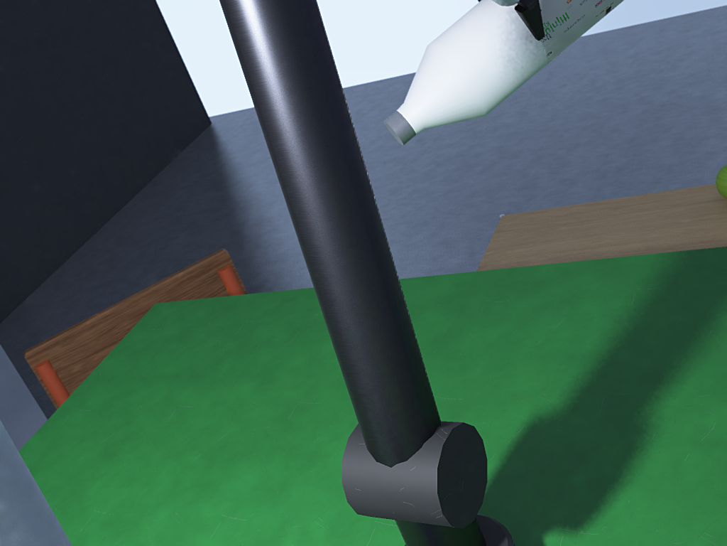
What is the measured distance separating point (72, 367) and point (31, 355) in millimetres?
80

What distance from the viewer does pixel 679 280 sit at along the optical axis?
110.7 centimetres

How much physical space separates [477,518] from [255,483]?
30.3 centimetres

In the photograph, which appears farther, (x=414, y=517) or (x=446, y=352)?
(x=446, y=352)

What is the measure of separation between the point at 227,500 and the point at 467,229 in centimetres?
258.6

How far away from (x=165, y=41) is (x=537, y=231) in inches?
162.73

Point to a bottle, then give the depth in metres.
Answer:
(488, 61), 0.912 metres

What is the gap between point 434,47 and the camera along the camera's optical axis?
3.045 ft

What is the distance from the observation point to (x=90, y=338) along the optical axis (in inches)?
72.84

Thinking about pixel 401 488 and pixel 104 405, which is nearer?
pixel 401 488

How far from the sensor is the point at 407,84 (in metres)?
5.252

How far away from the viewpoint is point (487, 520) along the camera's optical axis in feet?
2.751

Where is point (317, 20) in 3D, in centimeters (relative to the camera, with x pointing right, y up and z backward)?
(-3.0, 16.4, -64.2)

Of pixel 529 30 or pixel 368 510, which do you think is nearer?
pixel 368 510

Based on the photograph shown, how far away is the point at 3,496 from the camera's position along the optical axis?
39.4 centimetres

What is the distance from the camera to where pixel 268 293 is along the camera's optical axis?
1.447 metres

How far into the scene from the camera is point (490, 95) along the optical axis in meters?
0.927

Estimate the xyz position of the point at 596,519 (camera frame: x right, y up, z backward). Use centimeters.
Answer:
(19.9, -21.0, -84.5)
